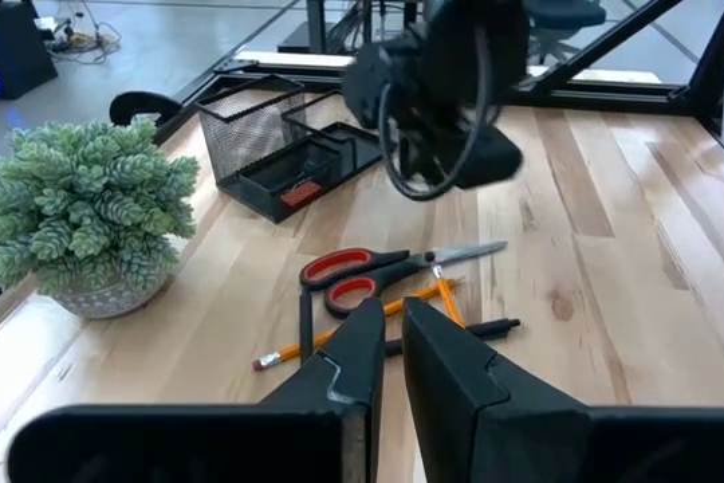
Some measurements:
Query: Measuring the orange pencil near x=287, y=353's sideways offset from the gripper along the camera's right-to-left axis, is it positive or negative?
Result: positive
Query: With y measured downward from the top of the image, whose center has the lower y number, the scissors near x=353, y=273 or the orange pencil near x=287, y=353?
Result: the scissors
